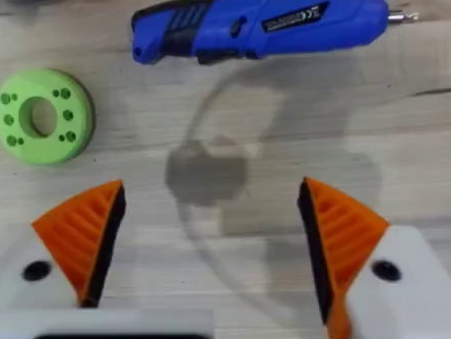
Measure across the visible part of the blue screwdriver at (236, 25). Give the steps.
True size ≈ 20.0 cm
Endpoints: (132, 37), (388, 9)
Size in pixels = √((388 - 132)² + (37 - 9)²) = 258 px
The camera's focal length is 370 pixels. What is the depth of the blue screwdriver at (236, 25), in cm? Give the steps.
Depth = focal length · true size / size in pixels = 370 · 20.0 / 258 = 28.7 cm
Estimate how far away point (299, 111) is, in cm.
33.4
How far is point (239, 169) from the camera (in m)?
0.347
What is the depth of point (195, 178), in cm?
35.3
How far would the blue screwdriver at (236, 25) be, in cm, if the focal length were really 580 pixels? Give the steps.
Depth = focal length · true size / size in pixels = 580 · 20.0 / 258 = 45.0 cm
